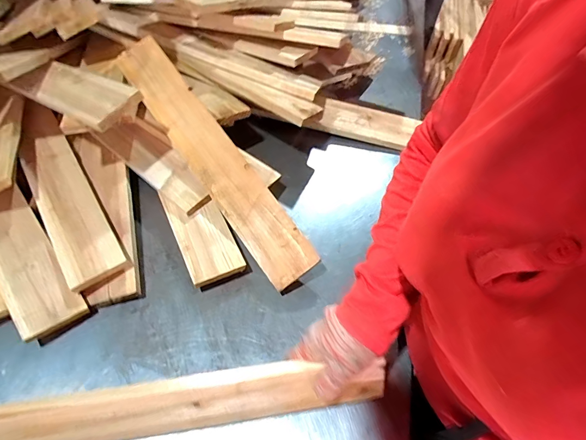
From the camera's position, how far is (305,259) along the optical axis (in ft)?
1.686

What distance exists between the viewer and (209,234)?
555mm

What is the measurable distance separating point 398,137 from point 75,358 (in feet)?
2.142

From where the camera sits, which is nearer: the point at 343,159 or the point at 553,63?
the point at 553,63

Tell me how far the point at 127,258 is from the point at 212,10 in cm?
45.1

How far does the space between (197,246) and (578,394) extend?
1.551ft

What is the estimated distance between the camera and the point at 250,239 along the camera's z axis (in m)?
0.534

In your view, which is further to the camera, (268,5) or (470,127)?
(268,5)

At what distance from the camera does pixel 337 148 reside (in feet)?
2.335

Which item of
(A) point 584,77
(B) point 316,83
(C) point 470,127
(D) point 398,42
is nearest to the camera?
(A) point 584,77

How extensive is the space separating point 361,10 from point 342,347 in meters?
0.989

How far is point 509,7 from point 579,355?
204 mm

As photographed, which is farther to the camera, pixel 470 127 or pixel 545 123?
pixel 470 127

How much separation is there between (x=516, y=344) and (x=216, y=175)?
18.55 inches

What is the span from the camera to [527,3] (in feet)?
0.658

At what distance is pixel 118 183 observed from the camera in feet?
2.026

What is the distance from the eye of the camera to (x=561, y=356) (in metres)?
0.160

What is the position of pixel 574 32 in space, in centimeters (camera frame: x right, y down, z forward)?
(13.6, -9.0, 17.2)

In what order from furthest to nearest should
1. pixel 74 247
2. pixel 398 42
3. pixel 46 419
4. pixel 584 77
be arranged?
pixel 398 42
pixel 74 247
pixel 46 419
pixel 584 77

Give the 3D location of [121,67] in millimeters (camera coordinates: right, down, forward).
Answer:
(-303, -269, 629)

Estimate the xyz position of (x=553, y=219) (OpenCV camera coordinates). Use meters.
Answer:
(0.127, 0.000, 0.175)

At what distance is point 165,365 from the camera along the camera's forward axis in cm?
47.8

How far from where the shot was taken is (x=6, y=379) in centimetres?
46.0
